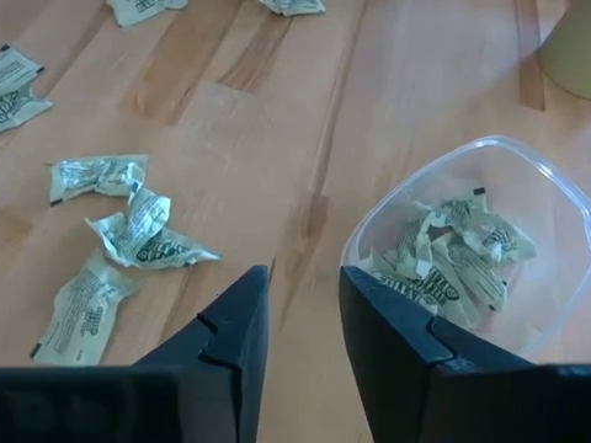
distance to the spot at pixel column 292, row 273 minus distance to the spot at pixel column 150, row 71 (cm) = -4.9
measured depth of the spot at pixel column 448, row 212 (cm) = 24.7
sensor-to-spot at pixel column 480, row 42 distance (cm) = 36.1
